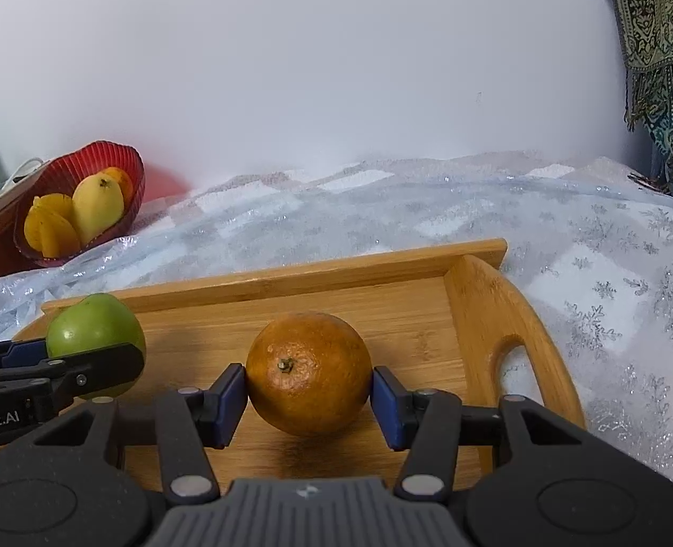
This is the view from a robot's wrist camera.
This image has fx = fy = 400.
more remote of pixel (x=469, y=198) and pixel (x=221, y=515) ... pixel (x=469, y=198)
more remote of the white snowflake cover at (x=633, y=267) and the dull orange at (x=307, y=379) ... the white snowflake cover
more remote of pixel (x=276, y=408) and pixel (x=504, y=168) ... pixel (x=504, y=168)
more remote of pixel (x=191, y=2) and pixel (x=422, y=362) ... pixel (x=191, y=2)
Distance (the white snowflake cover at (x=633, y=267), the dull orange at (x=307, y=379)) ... 25.6 cm
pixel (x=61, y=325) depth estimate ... 16.6 cm
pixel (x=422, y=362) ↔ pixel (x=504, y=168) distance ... 31.6 cm
